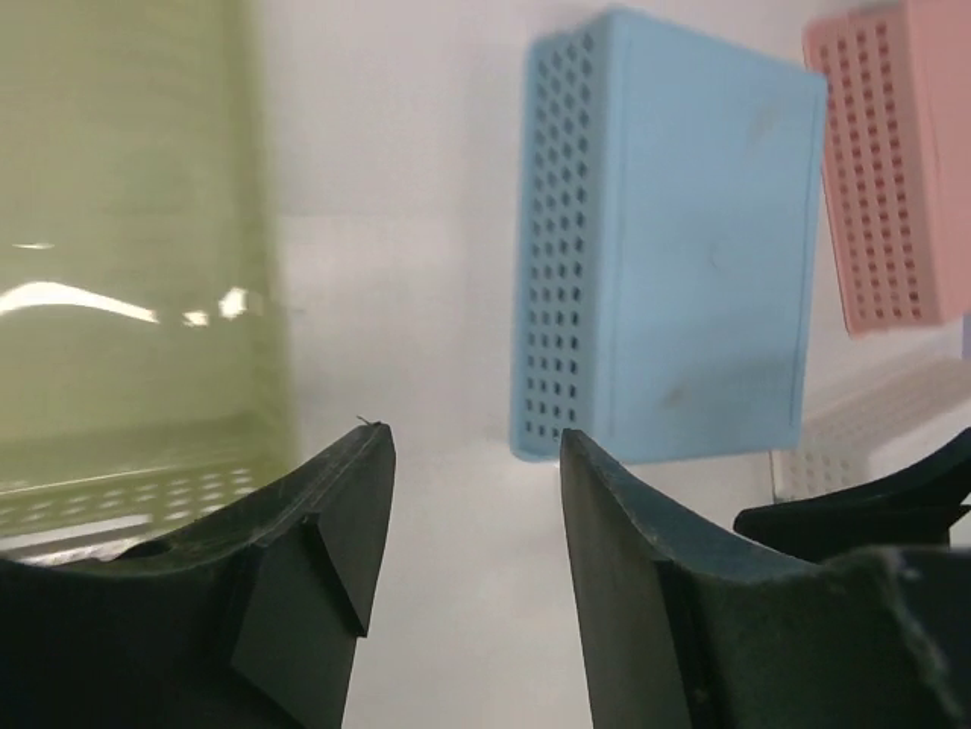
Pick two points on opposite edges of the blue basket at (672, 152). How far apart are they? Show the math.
Physical size ≈ 20.1 cm
Opposite edges: (520, 231), (814, 249)
Size in pixels = √((814 − 520)² + (249 − 231)²) = 295 px
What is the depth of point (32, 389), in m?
0.291
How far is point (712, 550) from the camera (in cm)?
7.3
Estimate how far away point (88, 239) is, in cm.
29.6
